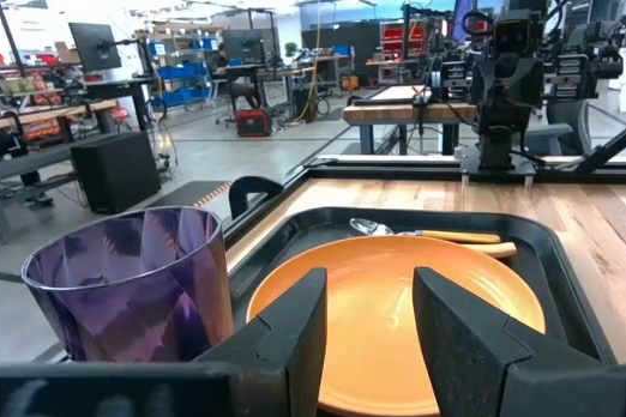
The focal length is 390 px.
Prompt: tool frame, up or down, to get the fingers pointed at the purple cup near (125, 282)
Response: Down.

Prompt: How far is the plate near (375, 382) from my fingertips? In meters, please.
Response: About 0.210m.

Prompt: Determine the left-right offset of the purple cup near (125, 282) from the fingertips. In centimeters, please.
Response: Left: 9.8cm.

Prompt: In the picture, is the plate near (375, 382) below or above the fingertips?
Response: Below.

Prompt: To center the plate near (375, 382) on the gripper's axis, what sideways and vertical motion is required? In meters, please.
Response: Right: 0.017m, then down: 0.160m.

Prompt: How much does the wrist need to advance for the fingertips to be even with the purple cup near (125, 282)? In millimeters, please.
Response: About 42mm.

